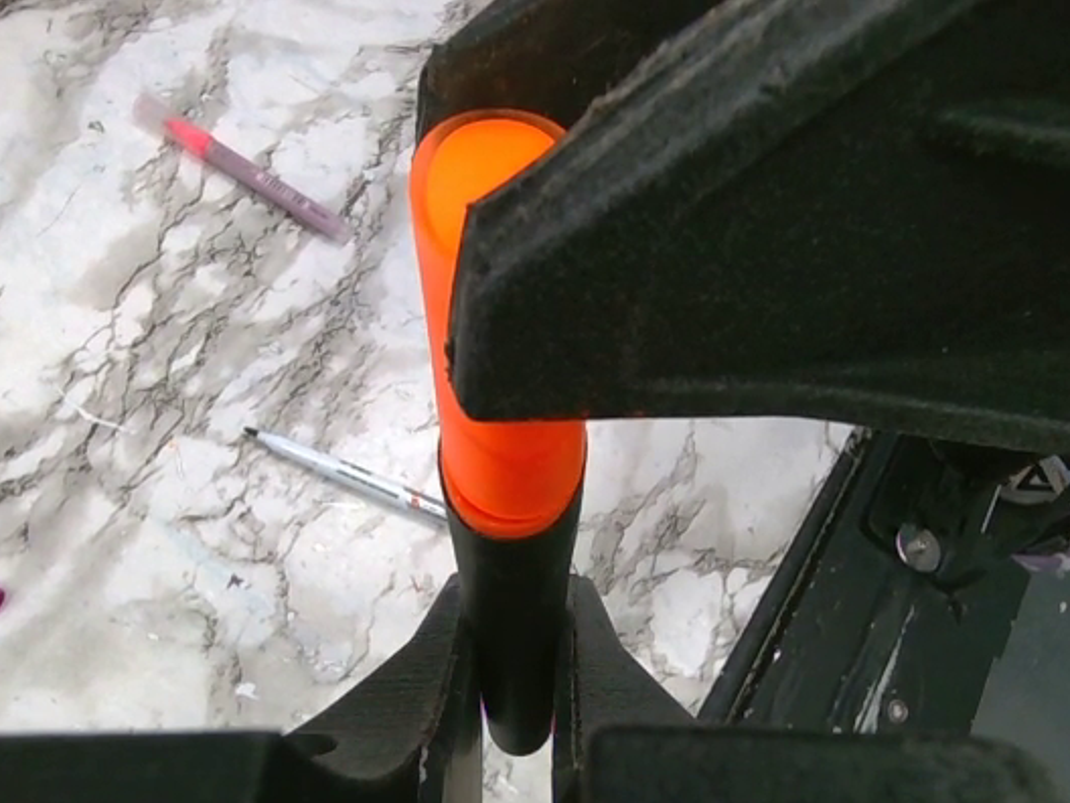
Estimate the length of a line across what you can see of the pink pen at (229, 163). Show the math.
True span ≈ 12.6 cm
Edges: (135, 103), (343, 236)
Span in the image = √((343 − 135)² + (236 − 103)²) = 247 px
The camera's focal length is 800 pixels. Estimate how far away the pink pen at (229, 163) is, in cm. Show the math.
Distance = focal length × true span / span in the image = 800 × 12.6 / 247 = 40.8 cm
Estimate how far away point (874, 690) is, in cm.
43.0
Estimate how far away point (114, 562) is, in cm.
33.2
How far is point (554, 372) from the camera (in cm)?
5.8
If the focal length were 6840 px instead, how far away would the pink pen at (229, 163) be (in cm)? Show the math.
Distance = focal length × true span / span in the image = 6840 × 12.6 / 247 = 348.9 cm
